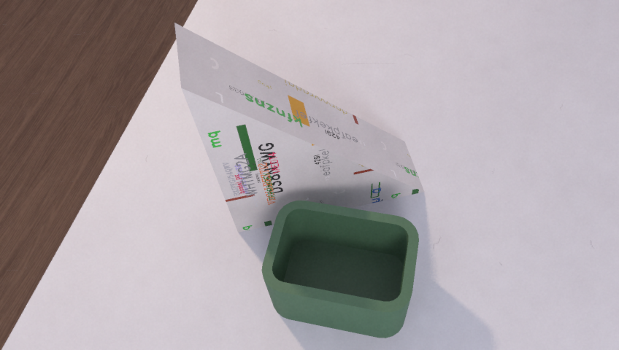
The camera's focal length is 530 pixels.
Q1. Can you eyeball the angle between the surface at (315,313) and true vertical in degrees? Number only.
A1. 0

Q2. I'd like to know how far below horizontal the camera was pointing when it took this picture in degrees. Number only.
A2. 57

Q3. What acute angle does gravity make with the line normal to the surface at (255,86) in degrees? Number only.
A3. 48

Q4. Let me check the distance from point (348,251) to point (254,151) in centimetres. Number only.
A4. 10.2

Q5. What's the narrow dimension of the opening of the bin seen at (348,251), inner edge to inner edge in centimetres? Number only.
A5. 4.8

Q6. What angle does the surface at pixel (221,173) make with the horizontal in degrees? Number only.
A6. 90

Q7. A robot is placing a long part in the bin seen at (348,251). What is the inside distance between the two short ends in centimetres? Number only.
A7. 7.5

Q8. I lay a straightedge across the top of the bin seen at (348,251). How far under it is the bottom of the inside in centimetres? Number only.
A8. 4.3

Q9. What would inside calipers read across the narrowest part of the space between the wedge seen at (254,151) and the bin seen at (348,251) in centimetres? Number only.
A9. 1.4

